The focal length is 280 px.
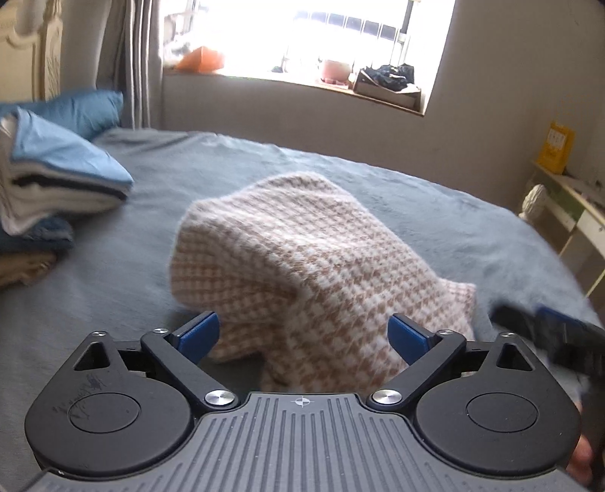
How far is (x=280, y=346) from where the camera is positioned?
0.836ft

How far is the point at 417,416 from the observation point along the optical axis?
57mm

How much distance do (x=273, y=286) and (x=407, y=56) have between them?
2.136 metres

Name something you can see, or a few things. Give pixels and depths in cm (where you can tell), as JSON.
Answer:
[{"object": "pink-and-brown houndstooth knit sweater", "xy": [295, 242], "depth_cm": 22.4}, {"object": "blue pillow", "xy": [83, 110], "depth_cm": 59.6}, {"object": "window sill", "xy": [302, 81]}, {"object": "grey-blue bed cover", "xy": [113, 287], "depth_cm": 30.0}, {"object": "shelf", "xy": [574, 204]}]

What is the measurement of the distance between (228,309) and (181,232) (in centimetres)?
11.0

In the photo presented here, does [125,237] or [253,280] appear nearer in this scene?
[253,280]

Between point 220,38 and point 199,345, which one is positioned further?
point 220,38

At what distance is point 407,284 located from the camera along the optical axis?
0.230 metres

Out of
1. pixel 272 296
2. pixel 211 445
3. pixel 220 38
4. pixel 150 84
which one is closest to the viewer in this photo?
pixel 211 445

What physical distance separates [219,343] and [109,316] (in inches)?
5.65

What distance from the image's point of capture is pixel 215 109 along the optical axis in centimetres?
136.2

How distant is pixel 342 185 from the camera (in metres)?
0.635

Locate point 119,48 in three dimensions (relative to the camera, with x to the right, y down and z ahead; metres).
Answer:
(-0.922, -1.021, 0.889)

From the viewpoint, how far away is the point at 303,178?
33.8 centimetres

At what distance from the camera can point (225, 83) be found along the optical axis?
128.3 cm

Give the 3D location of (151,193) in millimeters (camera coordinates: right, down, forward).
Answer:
(-294, -117, 479)

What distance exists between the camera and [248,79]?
1.274m

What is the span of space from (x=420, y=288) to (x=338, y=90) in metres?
1.380
